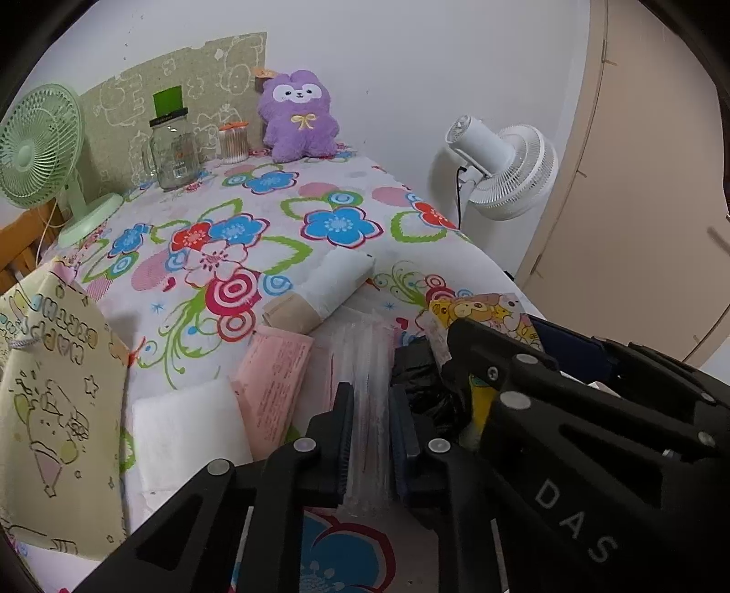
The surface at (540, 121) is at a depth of 65.2 centimetres.
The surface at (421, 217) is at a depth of 30.1 centimetres.
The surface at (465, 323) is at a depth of 11.0 centimetres.
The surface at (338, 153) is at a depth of 46.0 centimetres.
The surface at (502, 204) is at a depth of 56.0 centimetres.
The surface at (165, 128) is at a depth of 28.5 centimetres.
